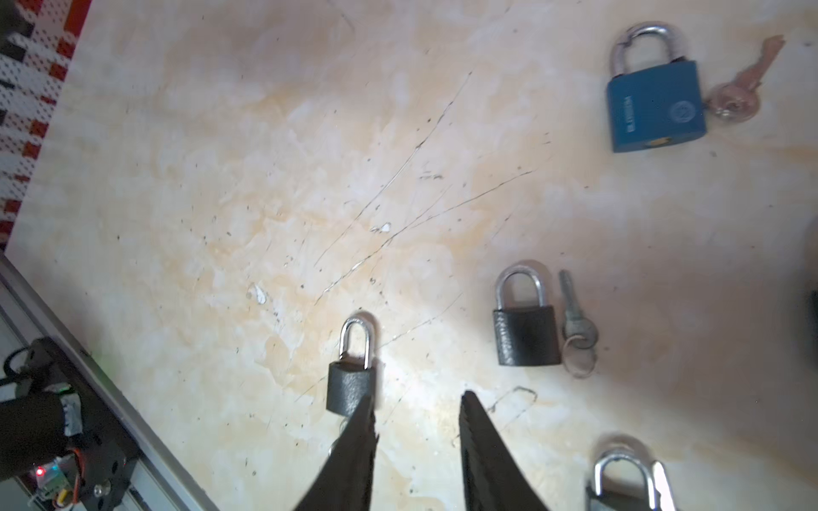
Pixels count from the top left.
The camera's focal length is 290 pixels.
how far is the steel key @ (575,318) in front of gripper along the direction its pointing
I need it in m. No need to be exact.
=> Roughly 0.06 m.
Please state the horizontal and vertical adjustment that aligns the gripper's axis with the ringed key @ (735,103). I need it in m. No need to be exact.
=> It's 0.16 m right and 0.08 m up.
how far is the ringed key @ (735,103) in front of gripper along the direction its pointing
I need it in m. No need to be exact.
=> Roughly 0.09 m.
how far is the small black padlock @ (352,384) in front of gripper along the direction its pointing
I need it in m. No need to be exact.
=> Roughly 0.07 m.
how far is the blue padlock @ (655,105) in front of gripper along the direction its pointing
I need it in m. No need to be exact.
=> Roughly 0.09 m.
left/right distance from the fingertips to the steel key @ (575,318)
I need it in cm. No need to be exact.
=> Looks like 9 cm right.
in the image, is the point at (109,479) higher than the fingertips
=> No.
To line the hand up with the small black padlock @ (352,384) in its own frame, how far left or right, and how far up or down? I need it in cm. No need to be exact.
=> You'd move 4 cm left and 7 cm down.
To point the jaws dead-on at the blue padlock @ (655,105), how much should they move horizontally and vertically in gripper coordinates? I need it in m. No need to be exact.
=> Shift 0.12 m right and 0.08 m up.
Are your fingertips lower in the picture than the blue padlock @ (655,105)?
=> Yes.
